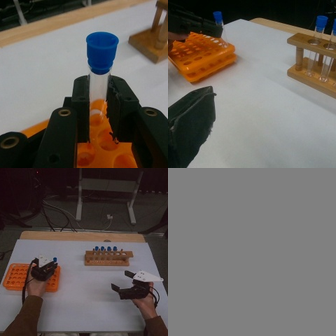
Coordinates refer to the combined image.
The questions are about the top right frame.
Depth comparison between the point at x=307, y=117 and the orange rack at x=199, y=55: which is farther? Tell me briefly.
The orange rack at x=199, y=55.
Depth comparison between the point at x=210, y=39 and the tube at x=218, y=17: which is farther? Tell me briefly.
The point at x=210, y=39.
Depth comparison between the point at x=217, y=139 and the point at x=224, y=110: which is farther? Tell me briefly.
The point at x=224, y=110.
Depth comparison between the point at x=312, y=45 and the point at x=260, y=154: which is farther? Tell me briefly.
The point at x=312, y=45.
